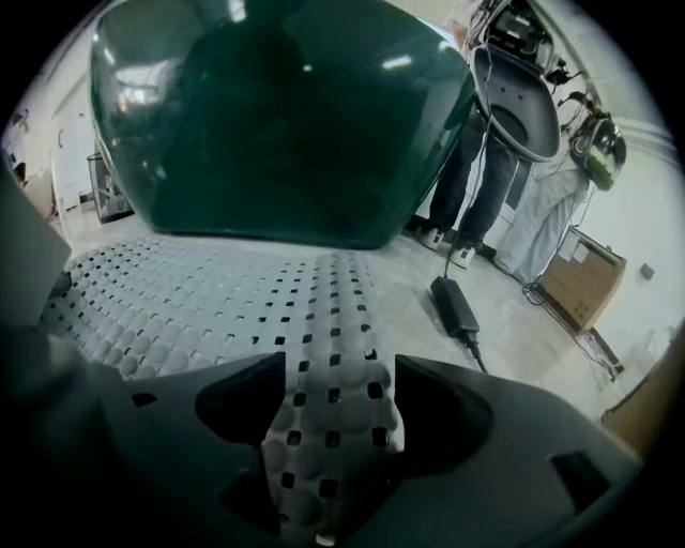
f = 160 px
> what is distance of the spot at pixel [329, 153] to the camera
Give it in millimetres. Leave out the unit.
230
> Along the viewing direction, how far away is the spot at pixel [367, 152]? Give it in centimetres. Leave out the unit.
23.9
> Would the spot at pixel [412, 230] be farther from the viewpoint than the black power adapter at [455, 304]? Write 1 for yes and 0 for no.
1
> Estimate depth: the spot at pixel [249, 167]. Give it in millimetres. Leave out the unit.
218
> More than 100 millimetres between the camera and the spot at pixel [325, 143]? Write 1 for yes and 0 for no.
1
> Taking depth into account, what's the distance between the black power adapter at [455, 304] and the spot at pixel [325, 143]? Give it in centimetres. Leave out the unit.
33.1
